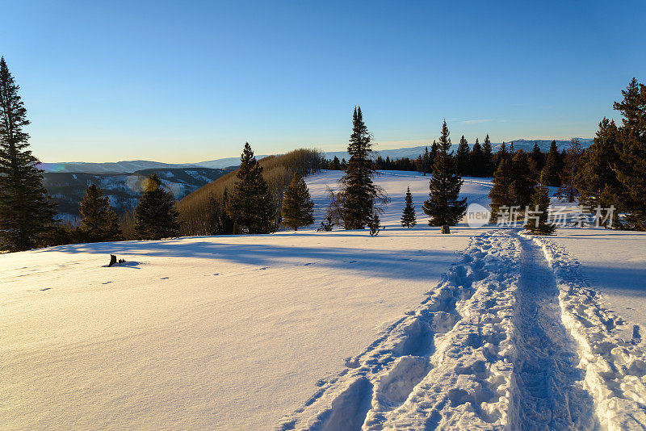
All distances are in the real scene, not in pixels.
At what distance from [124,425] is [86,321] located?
121 inches

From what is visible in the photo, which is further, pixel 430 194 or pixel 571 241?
pixel 430 194

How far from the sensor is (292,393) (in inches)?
110

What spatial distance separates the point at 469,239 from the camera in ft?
44.5

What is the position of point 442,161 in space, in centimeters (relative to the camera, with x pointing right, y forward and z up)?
(1293, 3000, 579)

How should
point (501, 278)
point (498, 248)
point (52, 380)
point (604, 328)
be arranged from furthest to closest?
point (498, 248), point (501, 278), point (604, 328), point (52, 380)

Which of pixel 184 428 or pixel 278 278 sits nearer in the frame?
pixel 184 428

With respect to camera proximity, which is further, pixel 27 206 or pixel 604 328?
pixel 27 206

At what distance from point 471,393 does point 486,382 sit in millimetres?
367

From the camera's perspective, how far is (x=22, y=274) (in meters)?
7.96

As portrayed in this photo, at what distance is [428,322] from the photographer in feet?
14.9

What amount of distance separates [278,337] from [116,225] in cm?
3701

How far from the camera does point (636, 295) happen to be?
5.72 meters

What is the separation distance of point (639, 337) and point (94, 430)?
6606mm

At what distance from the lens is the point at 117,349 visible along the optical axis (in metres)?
3.62

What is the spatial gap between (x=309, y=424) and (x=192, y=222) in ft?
253

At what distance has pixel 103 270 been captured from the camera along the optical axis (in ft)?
27.3

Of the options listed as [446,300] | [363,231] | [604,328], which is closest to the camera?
[604,328]

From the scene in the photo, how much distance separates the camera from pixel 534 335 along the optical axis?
4.26 meters

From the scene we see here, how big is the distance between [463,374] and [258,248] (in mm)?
10330

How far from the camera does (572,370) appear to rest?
134 inches

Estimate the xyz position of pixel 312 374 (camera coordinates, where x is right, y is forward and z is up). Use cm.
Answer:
(-11, 310, -177)

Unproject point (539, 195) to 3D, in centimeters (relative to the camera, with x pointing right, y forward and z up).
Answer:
(1349, 1738, 124)
